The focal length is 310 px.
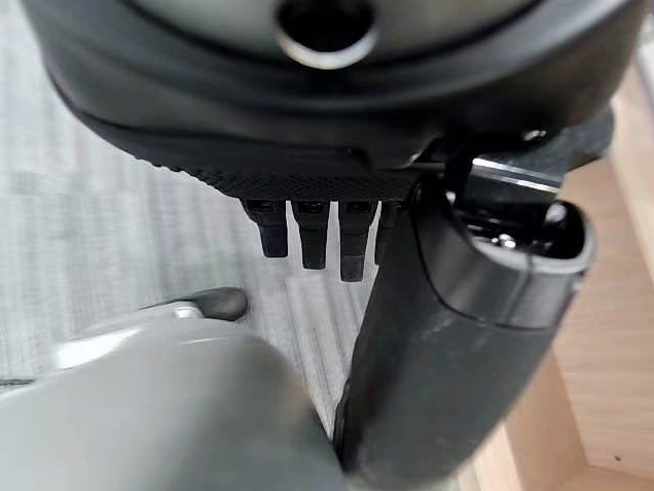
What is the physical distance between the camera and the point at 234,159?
0.062m

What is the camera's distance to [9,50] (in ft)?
2.004

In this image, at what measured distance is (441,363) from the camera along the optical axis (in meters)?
0.059

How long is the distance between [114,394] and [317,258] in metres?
0.108

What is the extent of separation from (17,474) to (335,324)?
22.72 inches

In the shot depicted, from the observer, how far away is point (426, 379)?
2.42 inches

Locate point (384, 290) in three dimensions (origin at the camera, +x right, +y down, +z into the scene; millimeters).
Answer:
(12, 10, 66)

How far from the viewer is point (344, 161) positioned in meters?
0.061

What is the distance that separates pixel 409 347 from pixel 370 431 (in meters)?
0.030

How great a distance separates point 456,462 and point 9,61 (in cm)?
90.8

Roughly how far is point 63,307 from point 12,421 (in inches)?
20.43

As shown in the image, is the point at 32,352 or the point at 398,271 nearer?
the point at 398,271

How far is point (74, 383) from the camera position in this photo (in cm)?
13.9

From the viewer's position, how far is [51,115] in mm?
605

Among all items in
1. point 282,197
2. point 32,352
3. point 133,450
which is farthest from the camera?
point 32,352

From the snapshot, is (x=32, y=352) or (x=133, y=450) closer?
(x=133, y=450)

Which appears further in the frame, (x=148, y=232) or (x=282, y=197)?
(x=148, y=232)

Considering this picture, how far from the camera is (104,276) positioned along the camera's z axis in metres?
0.562

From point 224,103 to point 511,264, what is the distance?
0.052 metres

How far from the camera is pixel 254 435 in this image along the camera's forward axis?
11.9cm

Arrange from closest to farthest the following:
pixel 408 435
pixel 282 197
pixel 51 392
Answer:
pixel 408 435 < pixel 282 197 < pixel 51 392

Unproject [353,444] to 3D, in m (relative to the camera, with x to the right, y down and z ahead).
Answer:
(0.007, 0.053, 0.082)

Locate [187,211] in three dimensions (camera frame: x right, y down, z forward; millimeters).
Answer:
(-270, -66, 629)
